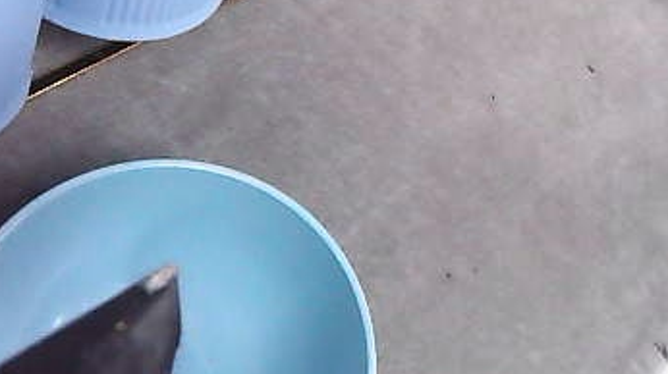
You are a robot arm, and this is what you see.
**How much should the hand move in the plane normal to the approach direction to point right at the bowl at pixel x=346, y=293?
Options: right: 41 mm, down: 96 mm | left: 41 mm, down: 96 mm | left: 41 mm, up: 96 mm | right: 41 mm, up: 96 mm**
left: 41 mm, down: 96 mm

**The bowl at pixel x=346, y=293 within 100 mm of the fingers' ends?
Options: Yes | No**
No

